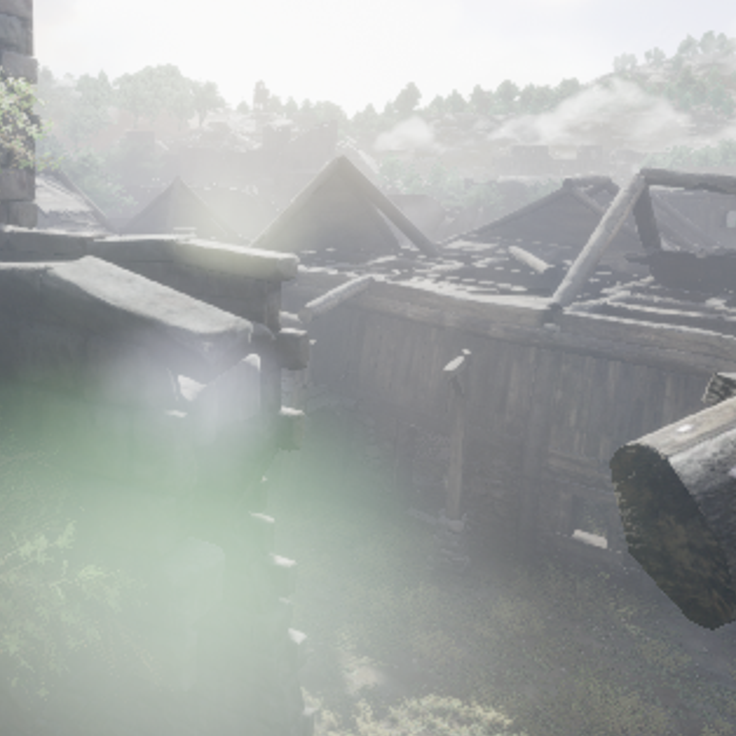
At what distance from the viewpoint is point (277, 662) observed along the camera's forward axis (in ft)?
26.9

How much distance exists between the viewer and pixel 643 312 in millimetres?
18367

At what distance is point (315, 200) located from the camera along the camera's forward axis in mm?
24577

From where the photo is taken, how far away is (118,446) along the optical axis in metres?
4.23

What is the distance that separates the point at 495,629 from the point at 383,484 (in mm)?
5347

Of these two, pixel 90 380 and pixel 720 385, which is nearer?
pixel 720 385

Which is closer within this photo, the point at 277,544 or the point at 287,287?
the point at 277,544

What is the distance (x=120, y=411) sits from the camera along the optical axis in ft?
13.8

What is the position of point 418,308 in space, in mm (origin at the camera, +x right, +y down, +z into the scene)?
(1073, -1518, 18735)

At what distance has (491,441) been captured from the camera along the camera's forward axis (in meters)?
18.1

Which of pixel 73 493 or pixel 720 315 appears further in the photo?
pixel 720 315

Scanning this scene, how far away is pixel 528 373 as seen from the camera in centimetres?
1757

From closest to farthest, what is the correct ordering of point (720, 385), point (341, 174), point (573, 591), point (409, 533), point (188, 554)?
point (720, 385) < point (188, 554) < point (573, 591) < point (409, 533) < point (341, 174)

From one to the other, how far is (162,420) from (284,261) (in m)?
3.48

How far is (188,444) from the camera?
4188 millimetres

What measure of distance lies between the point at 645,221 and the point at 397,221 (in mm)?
7394

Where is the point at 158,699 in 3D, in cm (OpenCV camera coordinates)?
(-252, 387, 889)

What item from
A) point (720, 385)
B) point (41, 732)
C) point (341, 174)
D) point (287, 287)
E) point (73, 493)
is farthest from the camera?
point (341, 174)

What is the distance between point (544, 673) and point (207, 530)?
8.11 m

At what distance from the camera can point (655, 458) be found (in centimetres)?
242

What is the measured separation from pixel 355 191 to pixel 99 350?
75.1 ft

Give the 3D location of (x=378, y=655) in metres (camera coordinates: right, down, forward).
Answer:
(0.03, 4.93, 13.88)

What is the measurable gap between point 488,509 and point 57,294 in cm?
1538
